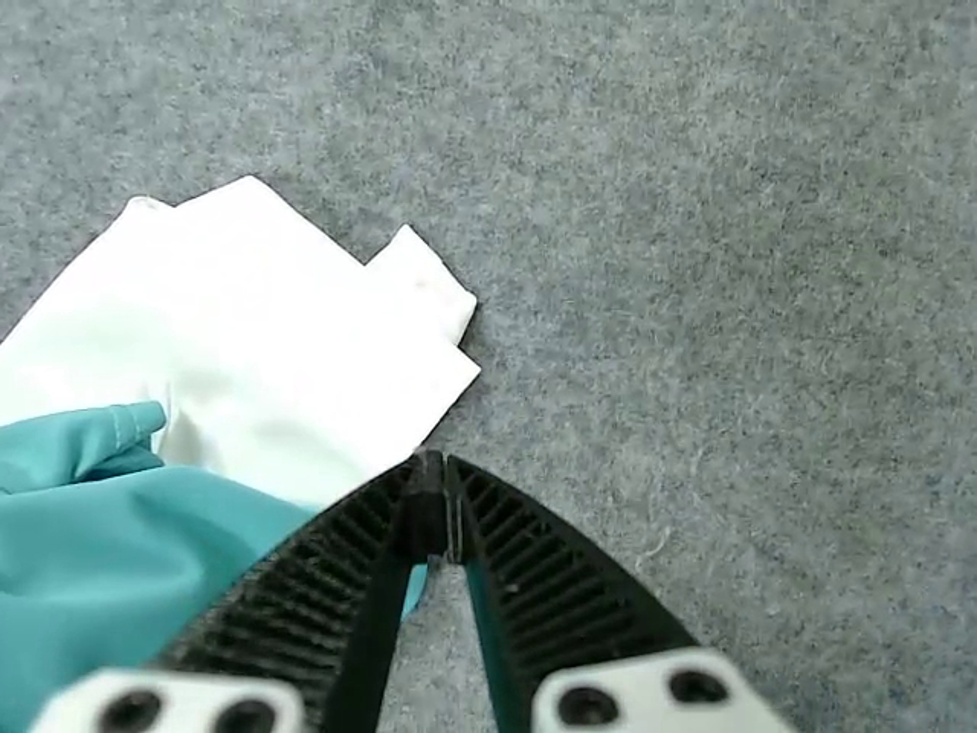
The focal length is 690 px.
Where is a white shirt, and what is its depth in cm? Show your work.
Position in the image: (258, 336)
Opposite edges: (55, 281), (463, 391)
Apparent size = √((463 − 55)² + (391 − 281)²) = 423 px
Physical size ≈ 14.1 cm
Depth = focal length × physical size / apparent size = 690 × 14.1 / 423 = 23.0 cm
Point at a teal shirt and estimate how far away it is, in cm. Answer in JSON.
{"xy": [109, 565], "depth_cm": 17.4}
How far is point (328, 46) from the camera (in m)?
0.246
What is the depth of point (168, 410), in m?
0.231
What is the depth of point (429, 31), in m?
0.246
